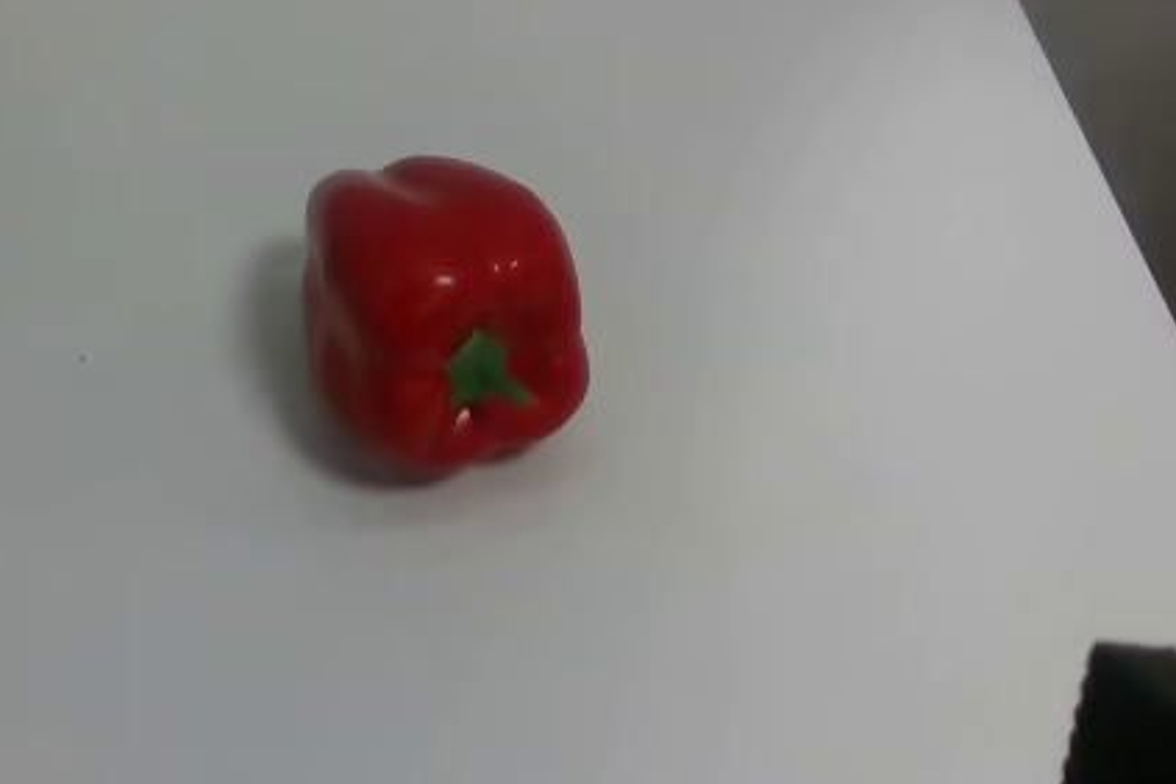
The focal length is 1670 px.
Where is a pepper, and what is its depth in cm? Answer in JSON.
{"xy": [446, 309], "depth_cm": 41.3}
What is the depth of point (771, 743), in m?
0.404
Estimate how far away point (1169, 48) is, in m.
0.835
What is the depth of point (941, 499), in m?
0.449
